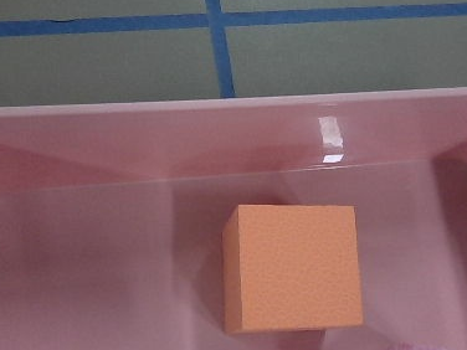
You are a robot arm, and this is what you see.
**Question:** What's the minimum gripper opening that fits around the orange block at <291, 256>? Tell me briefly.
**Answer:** 74mm or so.

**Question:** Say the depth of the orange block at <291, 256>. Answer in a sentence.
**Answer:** I'd say 291mm.

